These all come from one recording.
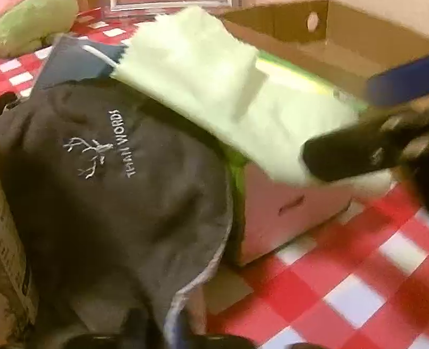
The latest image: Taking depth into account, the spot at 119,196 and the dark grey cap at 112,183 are 0.7cm apart.
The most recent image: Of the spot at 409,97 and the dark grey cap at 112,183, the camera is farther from the dark grey cap at 112,183.
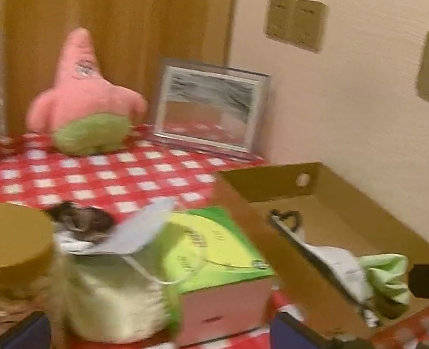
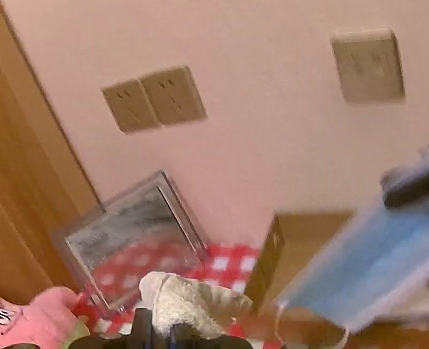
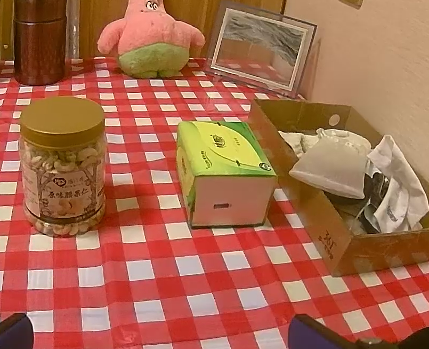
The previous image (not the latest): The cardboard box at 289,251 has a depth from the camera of 65.8cm.
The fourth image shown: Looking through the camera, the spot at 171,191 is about 52.7cm away.
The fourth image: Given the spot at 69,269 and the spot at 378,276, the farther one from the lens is the spot at 378,276.
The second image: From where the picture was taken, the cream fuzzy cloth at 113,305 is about 36.0cm away.
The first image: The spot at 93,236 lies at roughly 16.8cm from the camera.
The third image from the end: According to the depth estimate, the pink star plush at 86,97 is 66.7cm from the camera.
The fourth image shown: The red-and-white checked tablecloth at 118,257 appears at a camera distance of 41.7cm.
